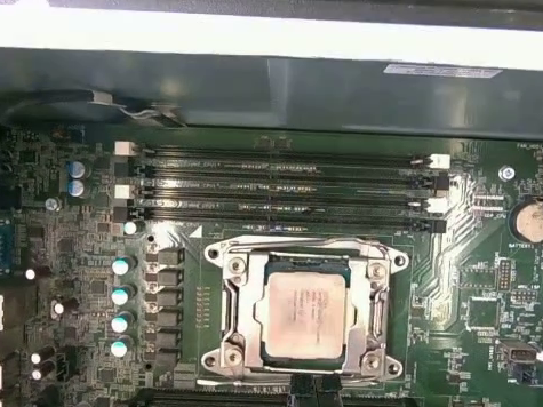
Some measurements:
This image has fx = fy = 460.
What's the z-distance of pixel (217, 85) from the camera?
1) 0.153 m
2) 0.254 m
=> 1
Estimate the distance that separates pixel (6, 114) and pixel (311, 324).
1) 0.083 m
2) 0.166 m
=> 2
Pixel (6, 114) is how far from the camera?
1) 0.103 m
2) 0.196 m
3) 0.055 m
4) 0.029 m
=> 2
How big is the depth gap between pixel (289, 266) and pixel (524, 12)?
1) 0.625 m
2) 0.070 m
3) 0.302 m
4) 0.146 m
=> 4
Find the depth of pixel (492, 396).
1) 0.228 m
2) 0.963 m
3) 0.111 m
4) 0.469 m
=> 1
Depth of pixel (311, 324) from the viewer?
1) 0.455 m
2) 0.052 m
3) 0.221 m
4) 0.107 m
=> 3
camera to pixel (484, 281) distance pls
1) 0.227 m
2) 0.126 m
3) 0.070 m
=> 1
